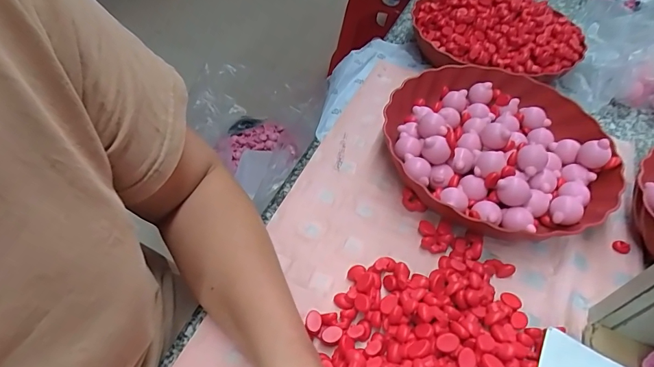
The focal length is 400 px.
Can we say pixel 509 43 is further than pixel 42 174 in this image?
Yes

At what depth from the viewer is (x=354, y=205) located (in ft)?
1.35

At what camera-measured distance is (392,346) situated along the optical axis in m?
0.31

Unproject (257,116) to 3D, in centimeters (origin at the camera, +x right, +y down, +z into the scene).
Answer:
(-23.9, -22.9, 137.2)

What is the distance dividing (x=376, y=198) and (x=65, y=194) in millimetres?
288

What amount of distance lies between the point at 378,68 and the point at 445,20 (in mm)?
113

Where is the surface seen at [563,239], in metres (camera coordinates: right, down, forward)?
(0.235, 0.056, 0.397)

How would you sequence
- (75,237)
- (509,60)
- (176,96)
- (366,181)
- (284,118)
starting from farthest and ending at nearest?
(284,118) > (509,60) > (366,181) > (176,96) > (75,237)

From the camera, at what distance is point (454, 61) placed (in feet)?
1.69

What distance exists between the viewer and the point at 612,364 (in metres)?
0.31

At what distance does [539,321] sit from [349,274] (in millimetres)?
168

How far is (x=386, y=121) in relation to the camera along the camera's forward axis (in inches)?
16.95

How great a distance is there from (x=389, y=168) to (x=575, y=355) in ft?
0.78

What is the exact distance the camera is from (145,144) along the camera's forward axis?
264 millimetres

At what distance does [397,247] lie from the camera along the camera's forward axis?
1.262 ft

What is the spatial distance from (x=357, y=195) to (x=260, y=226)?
0.12 m

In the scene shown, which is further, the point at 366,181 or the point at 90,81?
the point at 366,181

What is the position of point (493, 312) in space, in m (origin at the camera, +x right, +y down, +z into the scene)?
(0.136, 0.106, 0.328)

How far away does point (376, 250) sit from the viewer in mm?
382

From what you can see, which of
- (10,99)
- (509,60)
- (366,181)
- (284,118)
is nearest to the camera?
(10,99)

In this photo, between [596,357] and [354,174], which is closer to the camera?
[596,357]

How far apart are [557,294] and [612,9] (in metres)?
0.46

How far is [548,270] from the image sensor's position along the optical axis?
0.38 metres
